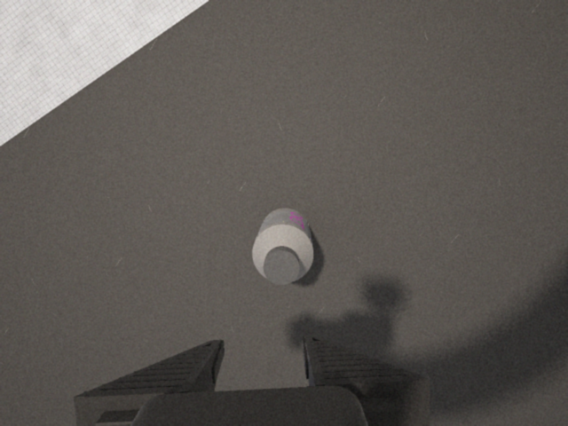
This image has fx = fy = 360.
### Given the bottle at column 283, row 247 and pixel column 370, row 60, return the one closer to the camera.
bottle at column 283, row 247

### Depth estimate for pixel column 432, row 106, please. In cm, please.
38.3

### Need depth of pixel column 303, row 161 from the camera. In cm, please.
39.9

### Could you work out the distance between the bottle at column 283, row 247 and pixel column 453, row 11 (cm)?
29.4

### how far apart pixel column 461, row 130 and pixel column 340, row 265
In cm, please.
19.7

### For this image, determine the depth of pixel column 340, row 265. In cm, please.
42.1

